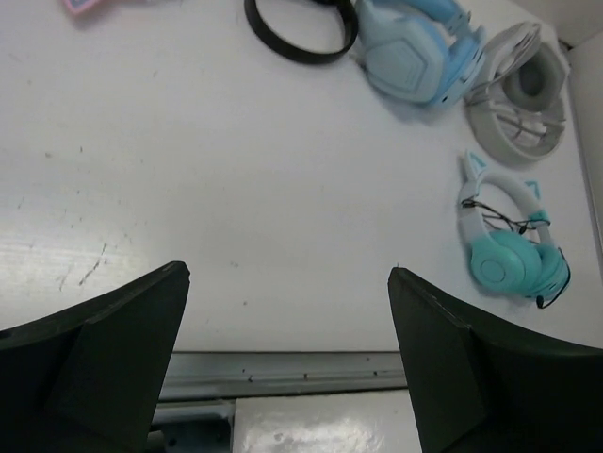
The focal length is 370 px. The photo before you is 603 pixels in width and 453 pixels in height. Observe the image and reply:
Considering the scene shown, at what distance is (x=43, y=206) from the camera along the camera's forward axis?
306 mm

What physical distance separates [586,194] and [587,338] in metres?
0.29

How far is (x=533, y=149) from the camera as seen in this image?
614 millimetres

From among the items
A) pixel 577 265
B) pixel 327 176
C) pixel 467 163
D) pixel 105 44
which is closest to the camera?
pixel 105 44

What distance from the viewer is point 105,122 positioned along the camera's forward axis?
1.125 ft

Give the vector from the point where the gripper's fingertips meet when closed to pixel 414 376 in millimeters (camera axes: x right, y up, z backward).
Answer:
(41, -29, 34)

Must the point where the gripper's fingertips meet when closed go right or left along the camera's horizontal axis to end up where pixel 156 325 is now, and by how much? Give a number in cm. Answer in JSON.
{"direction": "left", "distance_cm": 4.0}

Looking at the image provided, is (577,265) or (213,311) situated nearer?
(213,311)

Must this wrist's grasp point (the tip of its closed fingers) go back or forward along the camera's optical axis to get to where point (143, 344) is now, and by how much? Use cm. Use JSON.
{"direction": "back", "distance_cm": 4.1}

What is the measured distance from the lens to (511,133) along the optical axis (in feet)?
2.13

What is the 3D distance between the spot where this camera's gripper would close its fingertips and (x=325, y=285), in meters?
0.27

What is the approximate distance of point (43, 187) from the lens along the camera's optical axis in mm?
309

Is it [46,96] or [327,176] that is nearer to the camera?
[46,96]

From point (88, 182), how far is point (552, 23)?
992 mm

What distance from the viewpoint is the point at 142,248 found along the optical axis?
13.19 inches

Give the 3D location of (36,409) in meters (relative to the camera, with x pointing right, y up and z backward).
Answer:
(-0.048, -0.033, -0.067)

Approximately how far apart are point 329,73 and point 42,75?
0.32 m

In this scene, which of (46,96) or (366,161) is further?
(366,161)

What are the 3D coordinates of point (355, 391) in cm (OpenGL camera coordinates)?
(6.0, -17.7, -40.6)

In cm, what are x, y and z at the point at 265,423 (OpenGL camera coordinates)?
(-3.4, -18.1, -34.6)

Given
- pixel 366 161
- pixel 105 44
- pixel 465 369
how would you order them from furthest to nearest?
pixel 366 161
pixel 105 44
pixel 465 369

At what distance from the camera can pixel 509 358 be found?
0.204 ft

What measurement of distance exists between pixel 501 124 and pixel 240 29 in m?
0.47

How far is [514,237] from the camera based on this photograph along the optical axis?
0.49m

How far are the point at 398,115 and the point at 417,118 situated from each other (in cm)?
3.8

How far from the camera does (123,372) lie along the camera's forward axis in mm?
97
